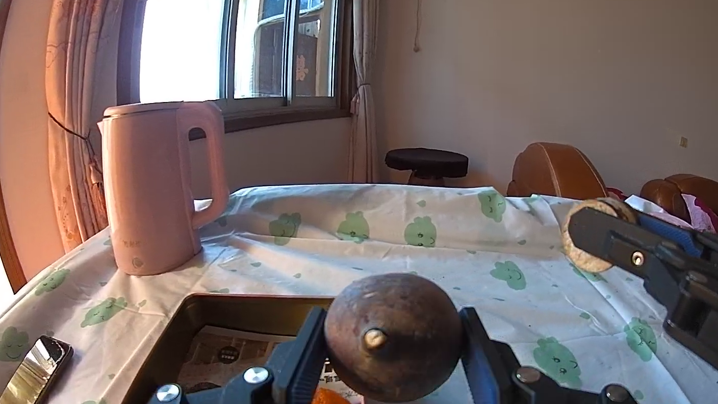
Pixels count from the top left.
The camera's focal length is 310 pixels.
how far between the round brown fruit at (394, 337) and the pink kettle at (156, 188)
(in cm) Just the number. 36.7
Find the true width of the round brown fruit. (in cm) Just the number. 4.5
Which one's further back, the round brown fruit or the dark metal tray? dark metal tray
